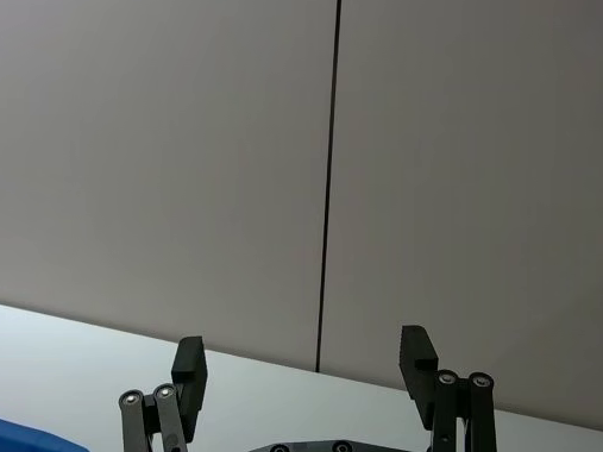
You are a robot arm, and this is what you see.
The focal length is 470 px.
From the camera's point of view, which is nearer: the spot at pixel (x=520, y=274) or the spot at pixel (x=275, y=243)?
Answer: the spot at pixel (x=520, y=274)
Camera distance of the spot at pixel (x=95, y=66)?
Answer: 55.1 cm
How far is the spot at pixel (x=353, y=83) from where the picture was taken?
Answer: 47.2 cm
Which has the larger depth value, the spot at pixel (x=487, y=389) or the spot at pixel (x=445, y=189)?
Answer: the spot at pixel (x=445, y=189)
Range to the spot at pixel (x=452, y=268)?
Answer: 49.8 cm
